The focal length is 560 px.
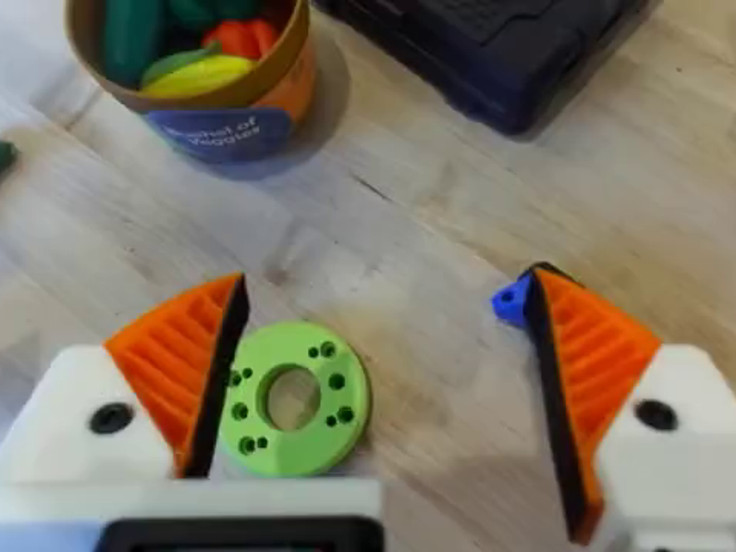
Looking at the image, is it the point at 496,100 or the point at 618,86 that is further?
the point at 618,86

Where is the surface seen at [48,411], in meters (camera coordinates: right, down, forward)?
(-0.069, 0.029, 0.122)

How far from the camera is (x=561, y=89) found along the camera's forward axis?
1.212 ft

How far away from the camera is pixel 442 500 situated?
1.030 ft

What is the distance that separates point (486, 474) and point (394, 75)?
27.4 centimetres

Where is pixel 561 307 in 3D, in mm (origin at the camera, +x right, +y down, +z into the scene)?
(56, 9, 160)

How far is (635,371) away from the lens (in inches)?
5.25

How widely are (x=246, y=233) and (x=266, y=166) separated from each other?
51 millimetres

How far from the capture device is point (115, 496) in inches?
3.96

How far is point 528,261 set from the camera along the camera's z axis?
13.78 inches

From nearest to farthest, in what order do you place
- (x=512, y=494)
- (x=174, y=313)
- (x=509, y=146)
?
(x=174, y=313) → (x=512, y=494) → (x=509, y=146)

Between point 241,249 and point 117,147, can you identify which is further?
point 117,147

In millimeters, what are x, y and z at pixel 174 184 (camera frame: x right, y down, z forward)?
(-135, -64, 392)

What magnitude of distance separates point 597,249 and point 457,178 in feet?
0.33

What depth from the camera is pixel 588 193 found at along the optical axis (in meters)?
0.36

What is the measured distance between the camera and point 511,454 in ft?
1.04

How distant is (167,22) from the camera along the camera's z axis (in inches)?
13.49

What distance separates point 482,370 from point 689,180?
0.18m

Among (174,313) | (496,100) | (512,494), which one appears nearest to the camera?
(174,313)

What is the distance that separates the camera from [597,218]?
13.92 inches

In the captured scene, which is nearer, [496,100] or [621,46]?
[496,100]

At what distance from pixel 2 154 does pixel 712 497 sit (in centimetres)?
45.6

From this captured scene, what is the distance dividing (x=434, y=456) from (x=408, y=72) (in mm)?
262
